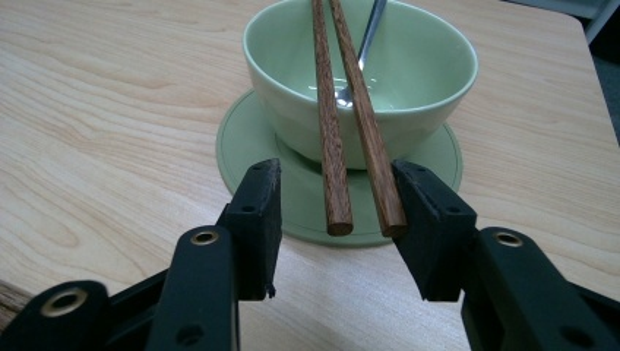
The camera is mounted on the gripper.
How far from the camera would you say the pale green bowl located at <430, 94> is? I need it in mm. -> 193
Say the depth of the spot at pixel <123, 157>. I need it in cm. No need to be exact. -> 20
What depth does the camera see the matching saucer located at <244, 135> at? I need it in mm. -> 209
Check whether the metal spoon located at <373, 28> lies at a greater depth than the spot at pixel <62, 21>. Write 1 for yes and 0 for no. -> 0
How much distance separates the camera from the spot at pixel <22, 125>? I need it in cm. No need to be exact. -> 21
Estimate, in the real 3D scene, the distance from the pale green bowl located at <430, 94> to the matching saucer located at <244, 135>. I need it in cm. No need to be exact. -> 12
